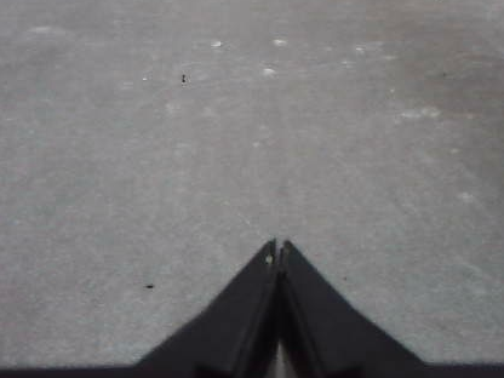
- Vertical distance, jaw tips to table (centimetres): 12
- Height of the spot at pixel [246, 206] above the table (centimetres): 0
